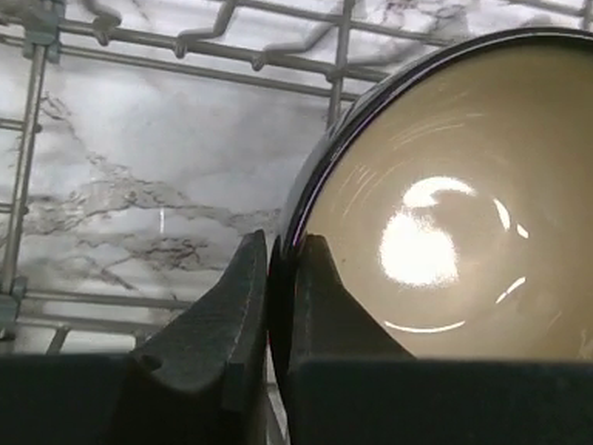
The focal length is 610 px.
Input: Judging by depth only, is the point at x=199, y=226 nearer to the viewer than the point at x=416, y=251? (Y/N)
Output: N
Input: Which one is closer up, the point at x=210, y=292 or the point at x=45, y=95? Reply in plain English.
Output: The closer one is the point at x=210, y=292.
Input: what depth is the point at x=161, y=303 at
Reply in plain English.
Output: It's roughly 26.4 cm from the lens.
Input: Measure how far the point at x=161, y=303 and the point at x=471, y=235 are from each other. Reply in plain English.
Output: Looks like 13.9 cm.
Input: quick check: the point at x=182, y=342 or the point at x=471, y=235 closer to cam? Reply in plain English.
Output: It looks like the point at x=182, y=342 is nearer.
